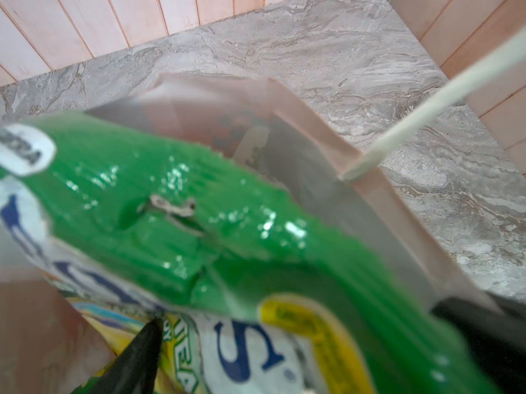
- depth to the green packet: 5.4 cm
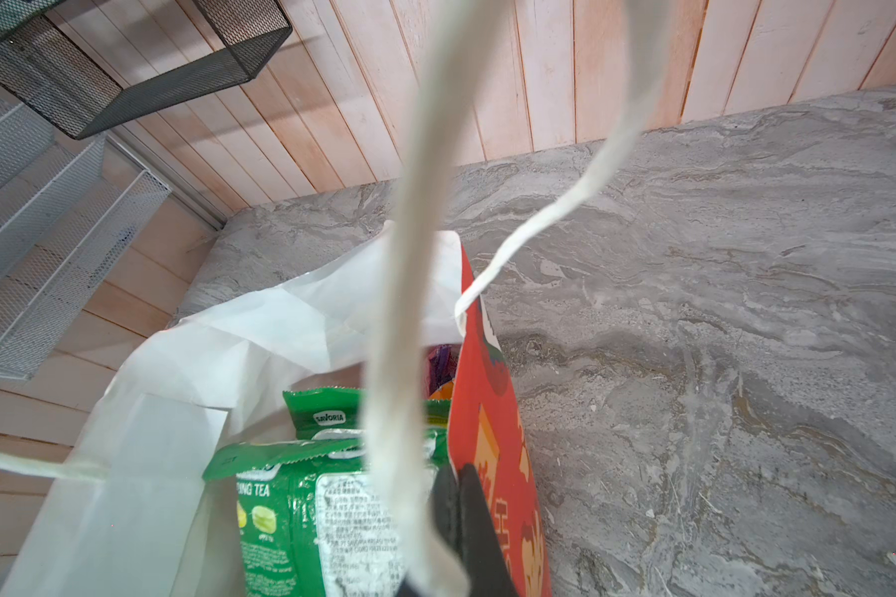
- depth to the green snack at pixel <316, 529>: 15.3 cm
